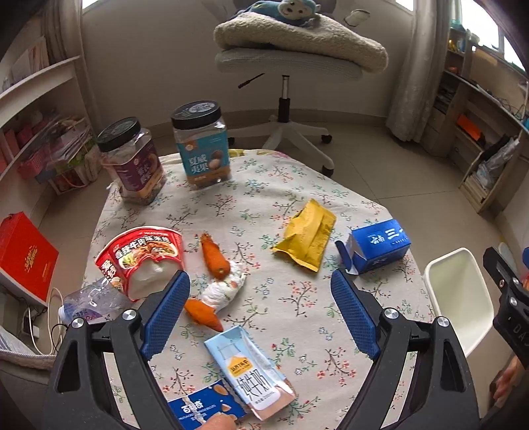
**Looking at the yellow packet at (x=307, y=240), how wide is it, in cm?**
7 cm

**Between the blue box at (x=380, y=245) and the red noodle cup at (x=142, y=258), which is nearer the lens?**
The red noodle cup

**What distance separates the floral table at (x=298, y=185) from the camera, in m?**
0.42 m

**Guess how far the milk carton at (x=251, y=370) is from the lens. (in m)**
0.19 m

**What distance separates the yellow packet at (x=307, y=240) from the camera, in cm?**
31 cm

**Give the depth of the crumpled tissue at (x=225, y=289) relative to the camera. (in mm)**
251 mm

